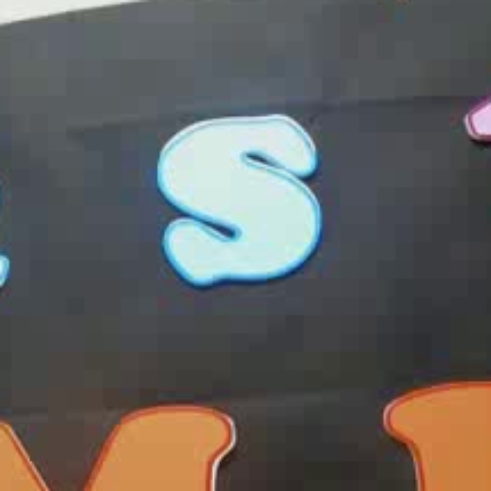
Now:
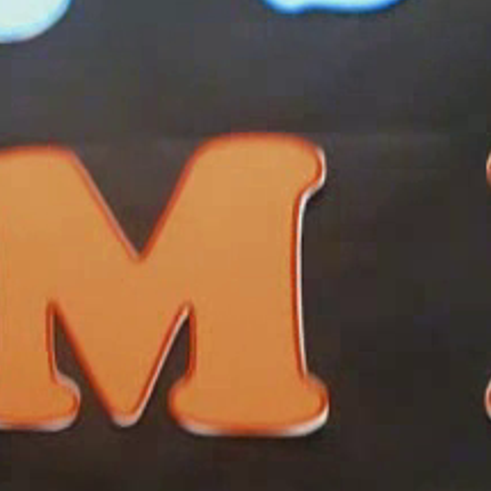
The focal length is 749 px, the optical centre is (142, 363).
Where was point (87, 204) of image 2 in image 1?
[20, 471]
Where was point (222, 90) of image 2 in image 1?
[142, 362]
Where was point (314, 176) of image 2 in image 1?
[224, 442]
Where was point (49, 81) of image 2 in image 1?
out of view
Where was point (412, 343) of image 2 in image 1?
out of view
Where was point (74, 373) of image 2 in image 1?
out of view
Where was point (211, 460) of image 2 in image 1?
out of view
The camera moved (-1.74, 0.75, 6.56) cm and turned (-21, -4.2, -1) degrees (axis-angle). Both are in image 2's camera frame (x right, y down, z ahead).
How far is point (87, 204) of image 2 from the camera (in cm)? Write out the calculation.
In image 1: (20, 471)
Lens distortion: too large to triangulate
Depth ≈ 69.4 cm
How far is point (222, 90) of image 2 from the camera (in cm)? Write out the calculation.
In image 1: (142, 362)
Lens distortion: too large to triangulate
Depth ≈ 65.0 cm
